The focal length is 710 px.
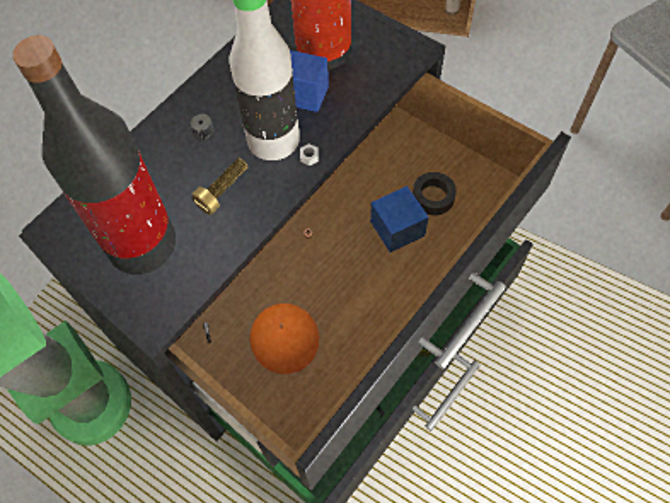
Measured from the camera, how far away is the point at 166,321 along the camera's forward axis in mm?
700

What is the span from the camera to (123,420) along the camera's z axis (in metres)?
1.028

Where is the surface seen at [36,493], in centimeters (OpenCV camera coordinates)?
(-80.9, 65.7, 190.0)

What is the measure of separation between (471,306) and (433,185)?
0.199 meters

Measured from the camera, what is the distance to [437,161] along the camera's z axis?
91.8 cm

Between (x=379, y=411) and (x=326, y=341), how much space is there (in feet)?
0.817

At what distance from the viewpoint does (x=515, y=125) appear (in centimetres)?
83.6

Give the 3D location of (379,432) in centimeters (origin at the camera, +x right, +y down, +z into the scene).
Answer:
(5.3, 22.2, 91.1)

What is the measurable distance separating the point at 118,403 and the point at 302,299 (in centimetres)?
36.6

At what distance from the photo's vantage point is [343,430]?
0.692m

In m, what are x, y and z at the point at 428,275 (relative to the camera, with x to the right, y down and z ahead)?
(0.108, 0.027, 0.849)

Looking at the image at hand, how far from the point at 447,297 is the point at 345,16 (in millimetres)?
325

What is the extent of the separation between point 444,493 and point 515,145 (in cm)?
47.2

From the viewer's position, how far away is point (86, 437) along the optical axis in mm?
995

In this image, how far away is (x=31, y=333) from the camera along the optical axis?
0.599 meters

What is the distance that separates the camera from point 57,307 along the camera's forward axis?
1120mm

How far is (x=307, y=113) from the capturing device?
0.808m
